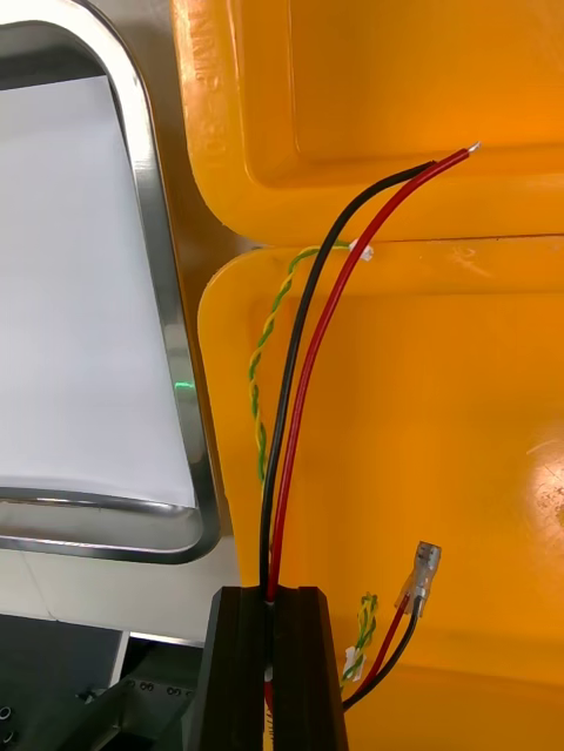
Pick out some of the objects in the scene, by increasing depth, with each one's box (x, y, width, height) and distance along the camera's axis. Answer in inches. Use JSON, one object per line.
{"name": "metal tray", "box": [0, 0, 220, 563], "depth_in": 6.3}
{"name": "orange plastic tray", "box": [172, 0, 392, 245], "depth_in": 6.8}
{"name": "orange plastic tray", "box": [199, 237, 365, 512], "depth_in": 8.6}
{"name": "white paper sheet", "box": [0, 77, 195, 430], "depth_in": 10.0}

